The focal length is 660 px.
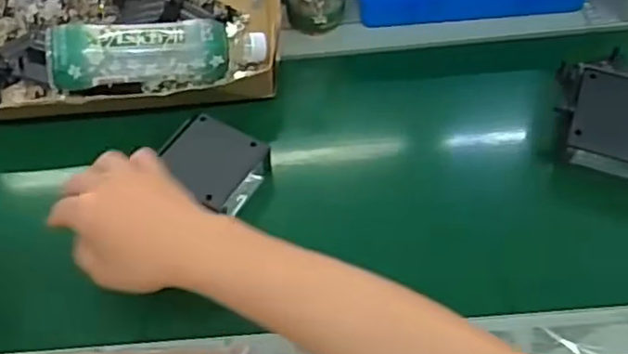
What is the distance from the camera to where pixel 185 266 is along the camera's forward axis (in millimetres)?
470

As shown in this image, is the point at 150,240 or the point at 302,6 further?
the point at 302,6

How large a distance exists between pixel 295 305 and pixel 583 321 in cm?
24.6

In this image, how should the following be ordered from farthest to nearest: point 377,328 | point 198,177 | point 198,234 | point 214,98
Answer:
point 214,98
point 198,177
point 198,234
point 377,328

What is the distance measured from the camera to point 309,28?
0.727 metres

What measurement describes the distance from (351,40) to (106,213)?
0.376 meters

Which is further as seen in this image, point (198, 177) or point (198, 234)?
point (198, 177)

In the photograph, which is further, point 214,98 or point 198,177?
point 214,98

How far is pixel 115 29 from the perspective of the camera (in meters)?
0.627

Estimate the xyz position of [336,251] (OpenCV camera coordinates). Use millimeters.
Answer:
(19, 67, 627)

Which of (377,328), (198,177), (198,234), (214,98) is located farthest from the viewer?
(214,98)

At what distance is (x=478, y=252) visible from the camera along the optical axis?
1.939ft

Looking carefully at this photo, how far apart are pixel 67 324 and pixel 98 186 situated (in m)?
0.210

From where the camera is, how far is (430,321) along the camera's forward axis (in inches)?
16.14

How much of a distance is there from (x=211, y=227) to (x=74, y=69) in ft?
0.818

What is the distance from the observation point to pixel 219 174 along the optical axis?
58.8 cm

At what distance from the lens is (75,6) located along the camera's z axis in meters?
0.760

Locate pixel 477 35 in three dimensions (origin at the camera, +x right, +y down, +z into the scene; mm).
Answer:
(191, -169, 788)

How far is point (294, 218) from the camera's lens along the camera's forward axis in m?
0.655

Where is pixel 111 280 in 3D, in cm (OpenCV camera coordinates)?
(-14.9, 7.5, 48.2)

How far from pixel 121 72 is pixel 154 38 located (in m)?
0.047

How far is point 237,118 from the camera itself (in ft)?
2.304

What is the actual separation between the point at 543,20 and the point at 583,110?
183mm
